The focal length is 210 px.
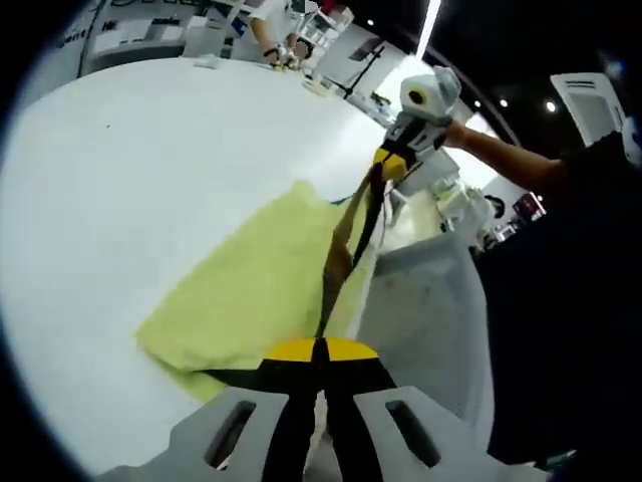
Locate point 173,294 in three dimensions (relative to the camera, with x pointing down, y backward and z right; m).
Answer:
(0.056, -0.175, -0.158)

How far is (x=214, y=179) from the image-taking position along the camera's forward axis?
297 millimetres

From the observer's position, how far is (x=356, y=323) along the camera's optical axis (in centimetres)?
28.8

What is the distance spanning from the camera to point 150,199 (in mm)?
211

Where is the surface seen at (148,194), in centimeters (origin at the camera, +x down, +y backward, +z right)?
(-6.3, -21.2, -24.0)

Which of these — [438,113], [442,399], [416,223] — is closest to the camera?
[442,399]

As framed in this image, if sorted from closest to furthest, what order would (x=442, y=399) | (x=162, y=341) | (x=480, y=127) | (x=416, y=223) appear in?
(x=162, y=341), (x=442, y=399), (x=416, y=223), (x=480, y=127)

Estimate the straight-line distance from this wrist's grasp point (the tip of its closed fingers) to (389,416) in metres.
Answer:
0.083

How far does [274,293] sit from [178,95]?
1.902 feet

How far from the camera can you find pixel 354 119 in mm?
1186

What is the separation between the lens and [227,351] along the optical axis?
17.4cm

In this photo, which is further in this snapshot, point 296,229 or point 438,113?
point 296,229

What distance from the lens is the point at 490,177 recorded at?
438.6cm

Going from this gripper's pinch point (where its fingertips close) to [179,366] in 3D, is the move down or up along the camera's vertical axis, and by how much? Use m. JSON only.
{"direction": "down", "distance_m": 0.065}

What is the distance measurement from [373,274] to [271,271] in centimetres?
22.4

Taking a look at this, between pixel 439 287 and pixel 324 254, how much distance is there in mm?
197

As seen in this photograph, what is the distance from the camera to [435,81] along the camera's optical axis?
19.2cm

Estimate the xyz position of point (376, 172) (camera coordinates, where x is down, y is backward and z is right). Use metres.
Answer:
(-0.089, -0.262, 0.067)

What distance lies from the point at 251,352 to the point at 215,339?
0.130 feet

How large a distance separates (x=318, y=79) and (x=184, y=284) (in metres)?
2.039

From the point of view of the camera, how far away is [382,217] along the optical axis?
53.4 cm

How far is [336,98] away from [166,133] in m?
1.582

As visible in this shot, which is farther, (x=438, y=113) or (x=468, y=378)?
(x=438, y=113)

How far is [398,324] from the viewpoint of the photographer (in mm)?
296

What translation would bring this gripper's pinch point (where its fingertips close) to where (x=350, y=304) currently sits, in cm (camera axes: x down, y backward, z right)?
(4.5, -18.1, 4.0)

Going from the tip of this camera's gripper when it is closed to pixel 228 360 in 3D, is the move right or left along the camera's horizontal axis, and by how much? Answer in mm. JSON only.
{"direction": "left", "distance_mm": 92}
